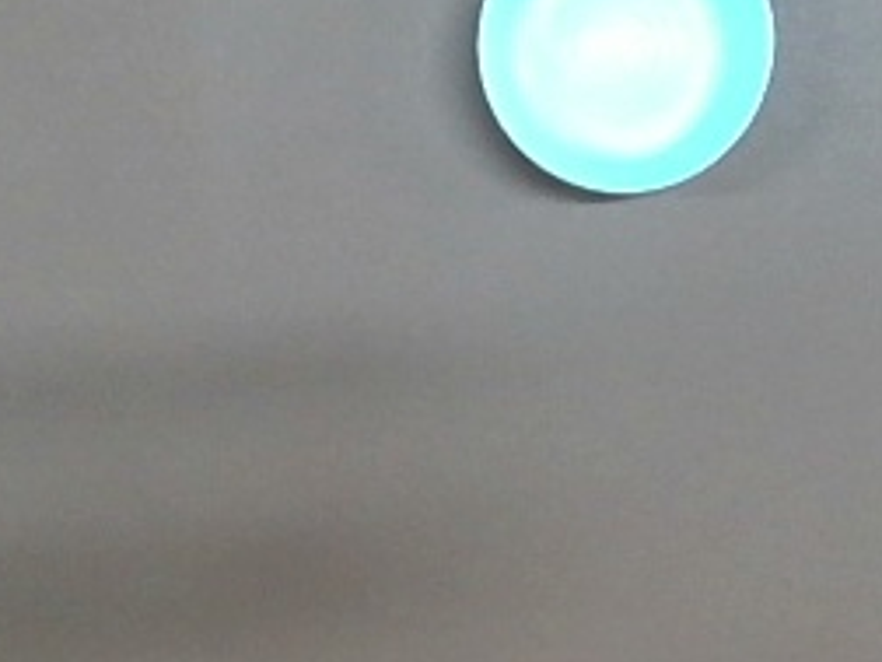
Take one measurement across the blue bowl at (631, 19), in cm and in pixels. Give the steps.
Actual size ~ 12.4 cm
Edges: (477, 43), (771, 43)
Size in the image = 771 - 477 = 294 px
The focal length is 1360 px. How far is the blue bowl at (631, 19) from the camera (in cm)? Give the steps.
Distance = focal length * actual size / size in the image = 1360 * 12.4 / 294 = 57.4 cm
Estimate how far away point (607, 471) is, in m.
0.62
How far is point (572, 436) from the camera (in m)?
0.61
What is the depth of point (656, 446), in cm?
61.5
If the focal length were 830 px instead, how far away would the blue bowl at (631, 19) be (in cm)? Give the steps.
Distance = focal length * actual size / size in the image = 830 * 12.4 / 294 = 35.0 cm
